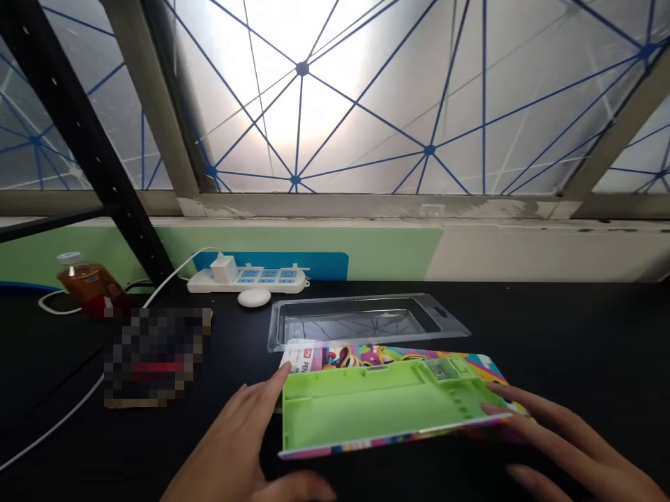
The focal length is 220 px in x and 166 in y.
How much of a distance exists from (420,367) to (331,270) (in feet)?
0.922

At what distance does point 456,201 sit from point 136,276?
0.782 metres

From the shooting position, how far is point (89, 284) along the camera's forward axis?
0.366 m

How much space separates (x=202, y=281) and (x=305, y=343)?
266 millimetres

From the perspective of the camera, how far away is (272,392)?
205 mm

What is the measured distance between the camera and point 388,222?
1.568 feet

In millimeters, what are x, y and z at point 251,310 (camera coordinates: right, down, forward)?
(-159, 151, 407)

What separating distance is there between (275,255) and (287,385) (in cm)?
30.9

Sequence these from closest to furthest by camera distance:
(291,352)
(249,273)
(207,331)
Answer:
(291,352) < (207,331) < (249,273)

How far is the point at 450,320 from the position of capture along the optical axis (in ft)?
1.196

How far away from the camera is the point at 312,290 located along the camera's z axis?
0.472 meters

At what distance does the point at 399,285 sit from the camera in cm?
54.6

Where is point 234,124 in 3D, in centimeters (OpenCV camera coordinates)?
(-18.1, -30.1, 37.8)

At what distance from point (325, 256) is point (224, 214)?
258mm

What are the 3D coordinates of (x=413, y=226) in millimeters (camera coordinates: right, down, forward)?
(157, -67, 461)

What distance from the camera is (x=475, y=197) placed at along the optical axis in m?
0.504

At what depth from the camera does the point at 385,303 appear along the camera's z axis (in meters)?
0.414

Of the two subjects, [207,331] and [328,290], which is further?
[328,290]

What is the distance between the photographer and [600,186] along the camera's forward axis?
544 mm

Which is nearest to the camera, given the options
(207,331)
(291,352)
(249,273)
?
(291,352)

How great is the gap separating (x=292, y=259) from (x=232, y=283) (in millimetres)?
140
